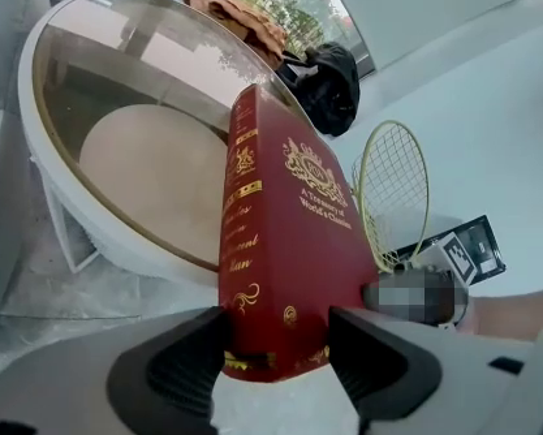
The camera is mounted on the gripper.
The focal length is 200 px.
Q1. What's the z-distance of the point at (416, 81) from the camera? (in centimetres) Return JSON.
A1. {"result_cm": 68.7}

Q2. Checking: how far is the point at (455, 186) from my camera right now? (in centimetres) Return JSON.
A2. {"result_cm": 126.4}

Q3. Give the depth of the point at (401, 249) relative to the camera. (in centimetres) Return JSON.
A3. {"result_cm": 118.5}

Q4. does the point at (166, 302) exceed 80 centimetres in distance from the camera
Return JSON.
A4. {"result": false}

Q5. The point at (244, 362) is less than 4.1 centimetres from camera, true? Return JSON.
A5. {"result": false}

